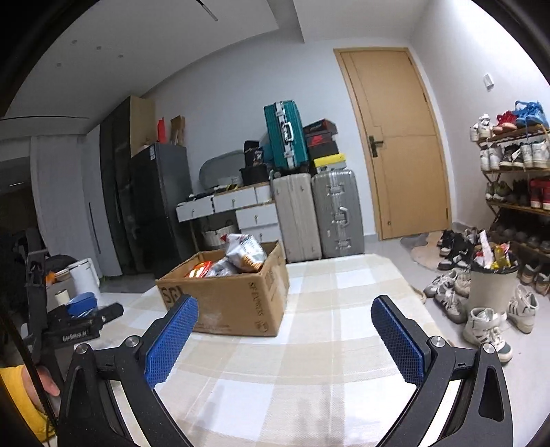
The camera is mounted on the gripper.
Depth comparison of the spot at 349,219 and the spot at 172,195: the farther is the spot at 172,195.
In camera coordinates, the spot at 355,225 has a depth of six feet.
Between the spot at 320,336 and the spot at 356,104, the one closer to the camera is the spot at 320,336.
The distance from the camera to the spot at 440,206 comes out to seven feet.
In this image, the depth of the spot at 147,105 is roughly eight feet.
